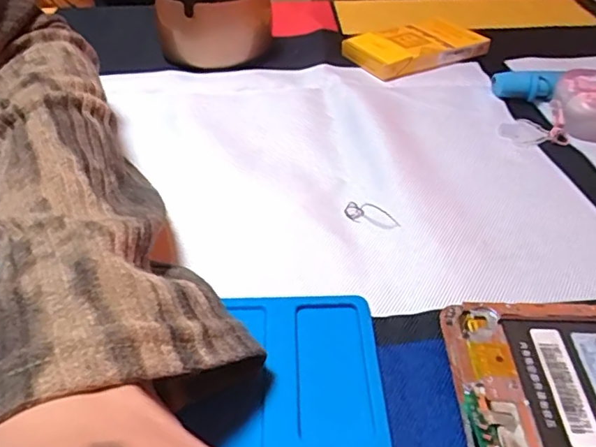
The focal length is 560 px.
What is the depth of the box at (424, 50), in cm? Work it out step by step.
Endpoints: (351, 61), (482, 35)
Real size ≈ 10.4 cm
Size in pixels = √((482 − 351)² + (61 − 35)²) = 134 px
Distance from the camera = focal length × real size ÷ size in pixels = 560 × 10.4 ÷ 134 = 43.5 cm
